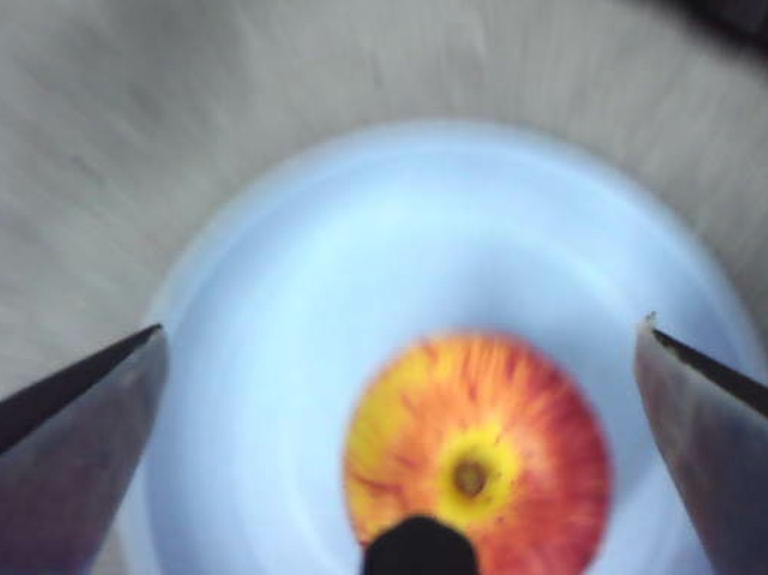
1. Does the apple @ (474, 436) lie to the right of the claw here? True or false?
true
2. In the camera's frame, what displacement brings the apple @ (474, 436) to where the plate @ (396, 233) is? Give left/right, up/down and forward/back.
left by 0.021 metres, up by 0.049 metres, forward by 0.077 metres
